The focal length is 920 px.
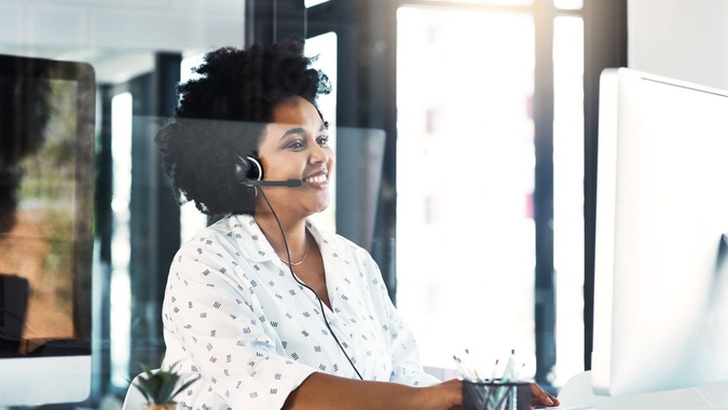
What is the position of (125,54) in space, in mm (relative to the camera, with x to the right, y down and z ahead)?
(-690, -436, 2658)

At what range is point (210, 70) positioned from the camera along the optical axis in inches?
106

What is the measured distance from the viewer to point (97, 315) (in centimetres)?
259

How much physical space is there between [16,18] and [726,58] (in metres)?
2.50

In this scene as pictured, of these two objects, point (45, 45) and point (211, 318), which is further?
point (45, 45)

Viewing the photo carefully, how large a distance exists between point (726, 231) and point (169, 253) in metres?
1.84

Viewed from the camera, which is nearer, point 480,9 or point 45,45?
point 45,45

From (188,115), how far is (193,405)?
1.09 metres

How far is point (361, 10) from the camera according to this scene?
10.1ft

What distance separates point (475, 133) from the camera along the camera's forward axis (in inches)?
128

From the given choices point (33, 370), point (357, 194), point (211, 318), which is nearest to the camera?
point (211, 318)

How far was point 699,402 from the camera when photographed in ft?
6.50

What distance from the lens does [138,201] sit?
8.80 feet

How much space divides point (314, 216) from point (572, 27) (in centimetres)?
128

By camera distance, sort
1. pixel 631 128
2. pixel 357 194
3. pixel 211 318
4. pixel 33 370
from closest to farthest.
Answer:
pixel 631 128
pixel 211 318
pixel 33 370
pixel 357 194

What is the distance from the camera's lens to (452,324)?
3193mm

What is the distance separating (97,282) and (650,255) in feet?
6.06

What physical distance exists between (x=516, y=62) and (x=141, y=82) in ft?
4.60

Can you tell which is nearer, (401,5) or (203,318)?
(203,318)

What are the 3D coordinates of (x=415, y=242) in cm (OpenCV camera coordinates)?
(18, 13, 315)

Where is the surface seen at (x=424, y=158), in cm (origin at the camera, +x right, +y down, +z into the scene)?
(21, -16, 317)

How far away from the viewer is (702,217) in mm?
1180

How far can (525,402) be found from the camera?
127 centimetres
